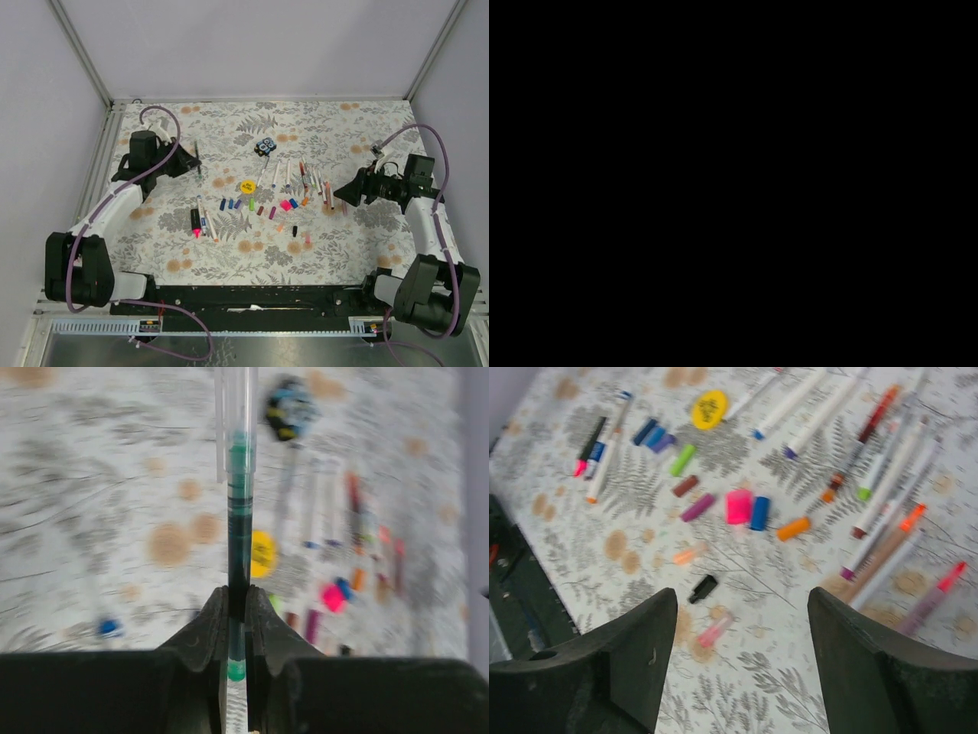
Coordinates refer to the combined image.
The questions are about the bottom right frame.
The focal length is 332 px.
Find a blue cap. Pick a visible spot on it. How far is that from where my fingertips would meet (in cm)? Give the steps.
Where the fingertips would meet: at (741, 595), depth ≈ 14.9 cm
Blue cap: at (759, 512), depth ≈ 31.4 cm
Ahead = object depth − fingertip depth = 31.4 − 14.9 = 16.5 cm
Right of the fingertips ≈ 1.6 cm
Down from the fingertips ≈ -5.8 cm
Straight-line distance = √(ahead² + right² + down²) = √(16.5² + 1.6² + (-5.8)²) = 17.6 cm
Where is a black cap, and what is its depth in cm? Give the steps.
Position in the image: (703, 589)
Edges: (689, 602), (714, 577)
Size in the image = √((714 − 689)² + (602 − 577)²) = 35 px
Real size ≈ 3.7 cm
Depth = focal length × real size ÷ size in the image = 332 × 3.7 ÷ 35 = 35.1 cm
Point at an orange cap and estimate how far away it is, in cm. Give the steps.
Position in the image: (793, 528)
Edges: (777, 537), (810, 520)
Size in the image = √((810 − 777)² + (537 − 520)²) = 37 px
Real size ≈ 3.3 cm
Depth = focal length × real size ÷ size in the image = 332 × 3.3 ÷ 37 = 29.6 cm
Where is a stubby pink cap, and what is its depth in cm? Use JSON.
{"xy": [738, 507], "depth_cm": 32.7}
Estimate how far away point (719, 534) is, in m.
0.346
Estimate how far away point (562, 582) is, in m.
0.460
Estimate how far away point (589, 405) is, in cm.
52.9
